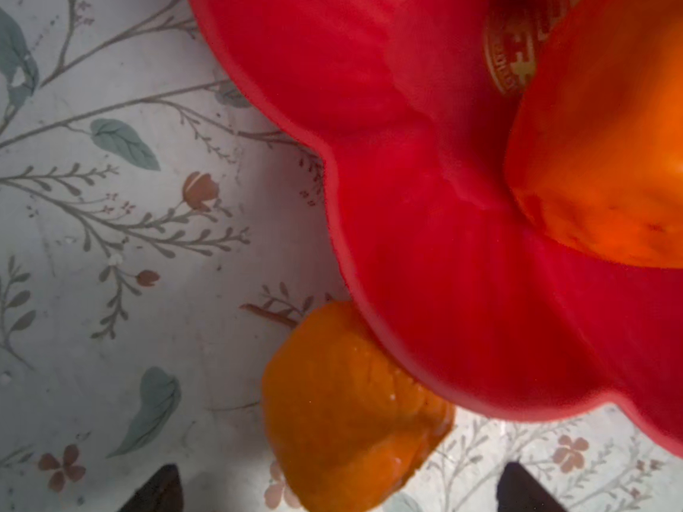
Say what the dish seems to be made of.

Plastic

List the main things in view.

Scalloped dish, two orange fruit-like objects, patterned tabletop, dark gripper tips

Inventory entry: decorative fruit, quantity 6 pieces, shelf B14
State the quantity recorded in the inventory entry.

The recorded quantity is 6 pieces.

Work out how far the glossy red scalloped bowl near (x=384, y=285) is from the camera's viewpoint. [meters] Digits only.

0.09

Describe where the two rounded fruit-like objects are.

One is in the red dish, and the other is on the floral surface next to it.

